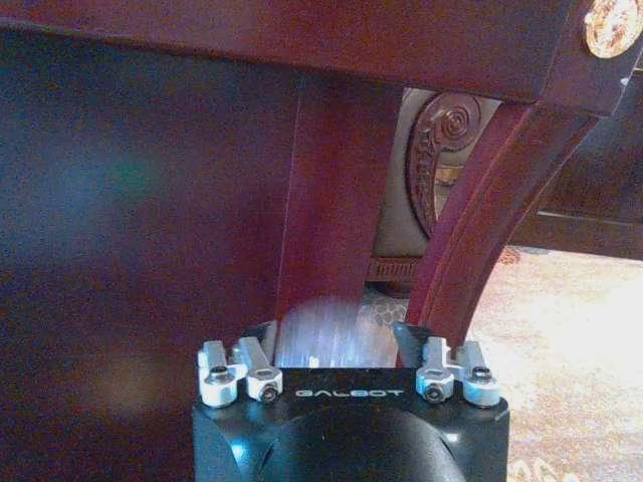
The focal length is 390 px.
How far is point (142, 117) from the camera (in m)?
0.593
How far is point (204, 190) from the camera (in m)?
0.663
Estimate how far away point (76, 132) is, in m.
0.580
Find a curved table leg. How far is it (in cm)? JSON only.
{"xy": [527, 141], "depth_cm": 30.3}
